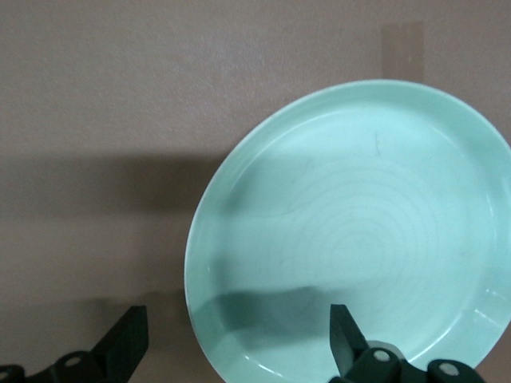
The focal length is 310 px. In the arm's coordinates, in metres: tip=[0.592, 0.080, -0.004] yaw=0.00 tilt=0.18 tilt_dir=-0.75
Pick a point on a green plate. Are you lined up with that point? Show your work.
Green plate: at (364, 199)
Going straight down, the gripper lands at: (238, 311)
Error right in the picture ≈ 0.068 m
Error up in the picture ≈ 0.058 m
Picture right, in the arm's axes = (cos(yaw), sin(yaw)) = (cos(0.00), sin(0.00)) = (1.000, 0.000)
Picture up, in the arm's axes = (-sin(yaw), cos(yaw)) = (0.000, 1.000)
Move = error right * picture right + error up * picture up = 0.068 * (1.000, 0.000) + 0.058 * (0.000, 1.000) = (0.068, 0.058) m
Goal = tip + move = (0.592, 0.080) + (0.068, 0.058) = (0.660, 0.138) m
Distance to move = sqrt(0.068^2 + 0.058^2) = 0.089 m
Lined up (within 0.02 m)? 0.089 >= 0.02, so no
